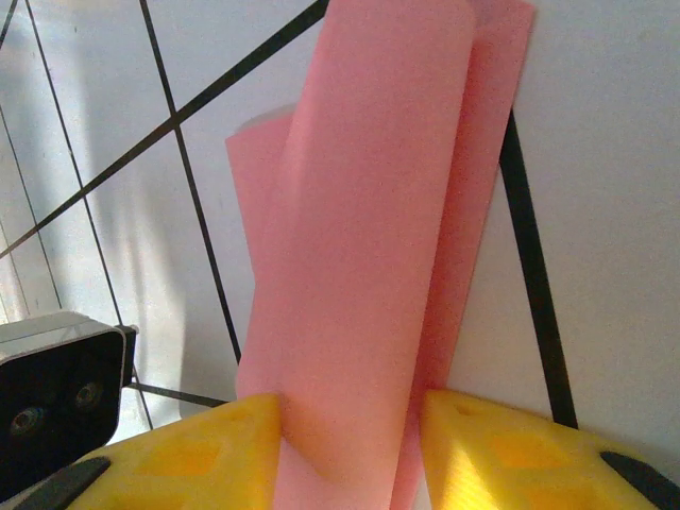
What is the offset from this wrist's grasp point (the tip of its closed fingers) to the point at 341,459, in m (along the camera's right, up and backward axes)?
(-0.002, -0.010, 0.000)

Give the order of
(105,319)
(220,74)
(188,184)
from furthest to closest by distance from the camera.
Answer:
(105,319)
(188,184)
(220,74)

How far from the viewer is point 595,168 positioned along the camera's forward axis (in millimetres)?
63

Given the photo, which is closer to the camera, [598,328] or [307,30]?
[598,328]

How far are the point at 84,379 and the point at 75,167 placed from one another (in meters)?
0.119

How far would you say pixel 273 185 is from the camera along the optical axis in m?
0.109

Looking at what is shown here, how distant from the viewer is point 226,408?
0.272 ft

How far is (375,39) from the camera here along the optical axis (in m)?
0.071

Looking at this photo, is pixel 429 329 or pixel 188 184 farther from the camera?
pixel 188 184

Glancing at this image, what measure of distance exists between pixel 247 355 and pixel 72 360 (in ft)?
0.183

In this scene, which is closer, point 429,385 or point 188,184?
point 429,385

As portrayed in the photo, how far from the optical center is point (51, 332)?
0.421ft

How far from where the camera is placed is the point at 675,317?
0.060 metres

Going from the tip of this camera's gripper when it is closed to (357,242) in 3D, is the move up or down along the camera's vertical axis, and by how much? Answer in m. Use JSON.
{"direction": "up", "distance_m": 0.038}

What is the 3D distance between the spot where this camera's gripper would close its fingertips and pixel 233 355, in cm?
6.3

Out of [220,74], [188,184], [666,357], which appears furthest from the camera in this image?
[188,184]

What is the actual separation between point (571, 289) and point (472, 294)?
0.057 feet

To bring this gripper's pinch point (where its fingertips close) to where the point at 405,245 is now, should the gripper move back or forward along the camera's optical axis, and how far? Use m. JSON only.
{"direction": "back", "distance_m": 0.017}

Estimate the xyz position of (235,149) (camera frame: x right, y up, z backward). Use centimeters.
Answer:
(-2.9, 3.1, -11.7)

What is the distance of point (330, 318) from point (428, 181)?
0.113 ft

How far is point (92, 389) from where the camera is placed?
136mm

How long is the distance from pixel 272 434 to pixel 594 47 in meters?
0.088

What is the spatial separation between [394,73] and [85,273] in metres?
0.218

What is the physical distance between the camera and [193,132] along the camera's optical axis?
12.9 cm

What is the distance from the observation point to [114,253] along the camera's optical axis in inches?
7.60

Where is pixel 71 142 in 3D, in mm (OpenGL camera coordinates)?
(-128, 56, -198)

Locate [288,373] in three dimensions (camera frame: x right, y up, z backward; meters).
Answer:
(-0.012, -0.026, -0.097)
